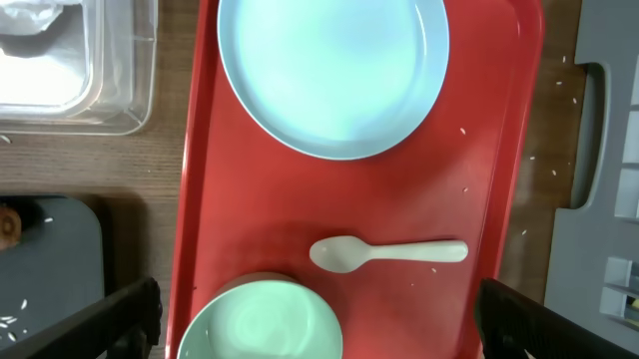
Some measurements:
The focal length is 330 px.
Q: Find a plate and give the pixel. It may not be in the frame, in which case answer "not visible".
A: column 334, row 70
